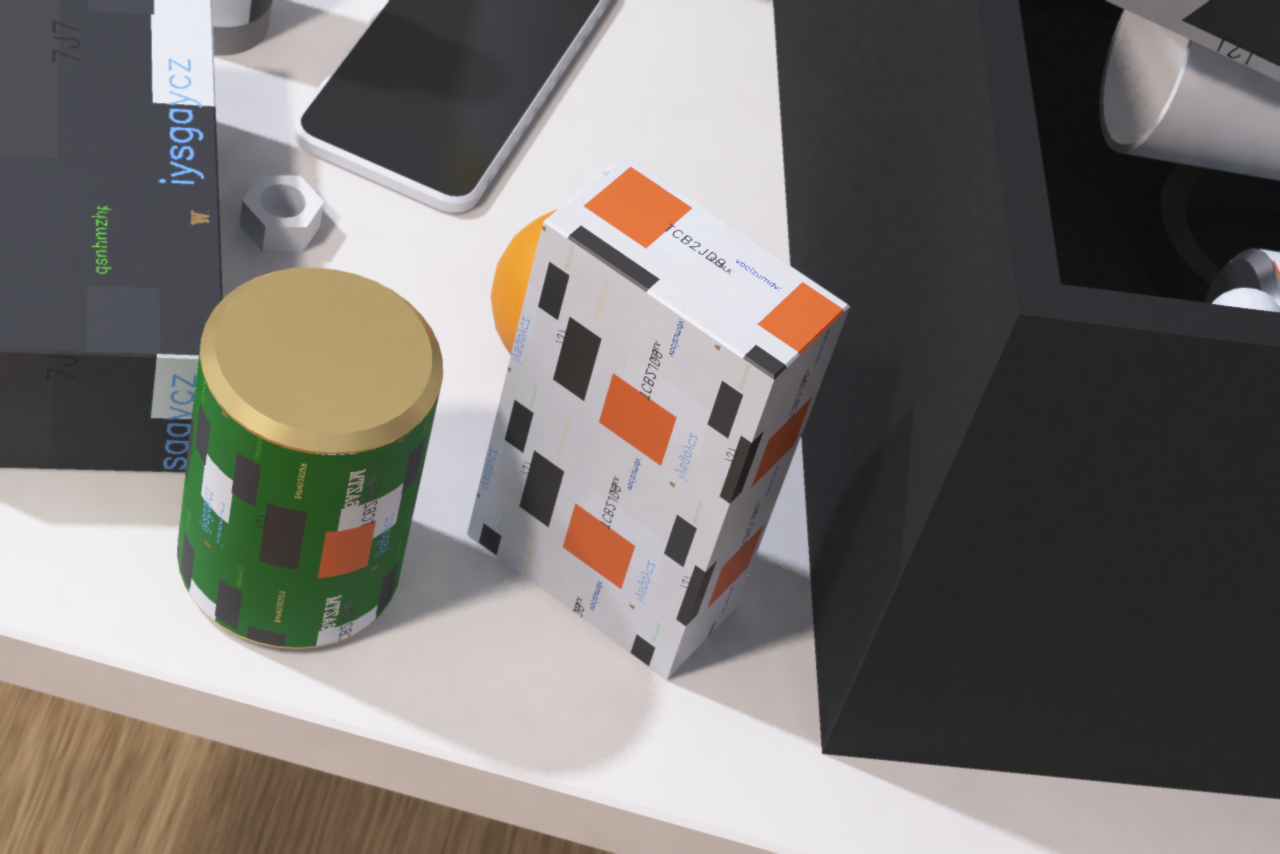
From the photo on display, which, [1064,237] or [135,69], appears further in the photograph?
[1064,237]

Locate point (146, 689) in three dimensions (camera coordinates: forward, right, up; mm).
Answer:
(895, -159, -84)

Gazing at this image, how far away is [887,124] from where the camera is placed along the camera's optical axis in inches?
36.61

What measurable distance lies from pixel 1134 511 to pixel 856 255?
172 millimetres

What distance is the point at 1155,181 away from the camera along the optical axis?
1127 mm

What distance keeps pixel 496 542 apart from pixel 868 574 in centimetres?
13.3

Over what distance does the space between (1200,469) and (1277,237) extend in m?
0.340

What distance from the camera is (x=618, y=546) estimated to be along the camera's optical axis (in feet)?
2.951

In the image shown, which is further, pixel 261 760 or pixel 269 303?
pixel 261 760

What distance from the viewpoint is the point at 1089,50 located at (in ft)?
3.844

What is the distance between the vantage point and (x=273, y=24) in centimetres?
108.9

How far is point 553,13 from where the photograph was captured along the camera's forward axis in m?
1.113

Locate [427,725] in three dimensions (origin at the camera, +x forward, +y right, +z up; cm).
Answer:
(89.6, -6.8, -9.6)

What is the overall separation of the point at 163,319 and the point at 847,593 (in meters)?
0.240

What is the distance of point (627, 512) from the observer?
886mm

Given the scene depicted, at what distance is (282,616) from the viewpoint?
2.905 ft

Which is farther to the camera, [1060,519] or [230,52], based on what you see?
[230,52]
